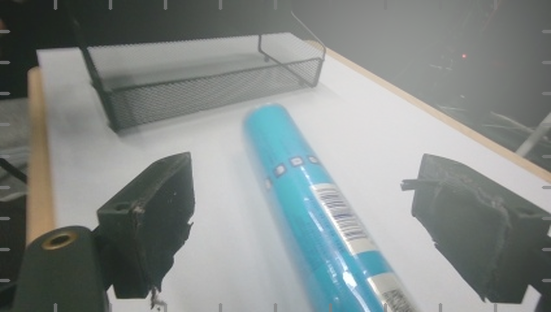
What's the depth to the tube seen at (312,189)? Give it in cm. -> Approx. 21.4 cm.
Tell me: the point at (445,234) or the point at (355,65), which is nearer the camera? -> The point at (445,234).
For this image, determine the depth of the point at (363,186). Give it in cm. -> Approx. 31.1 cm.
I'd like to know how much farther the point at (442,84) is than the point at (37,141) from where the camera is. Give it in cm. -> Approx. 144.8 cm.
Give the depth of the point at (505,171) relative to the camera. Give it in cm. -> Approx. 36.4 cm.
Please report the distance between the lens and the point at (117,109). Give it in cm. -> Approx. 30.3 cm.
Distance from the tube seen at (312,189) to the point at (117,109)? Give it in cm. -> Approx. 22.9 cm.
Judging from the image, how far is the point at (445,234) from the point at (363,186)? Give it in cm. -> Approx. 24.2 cm.
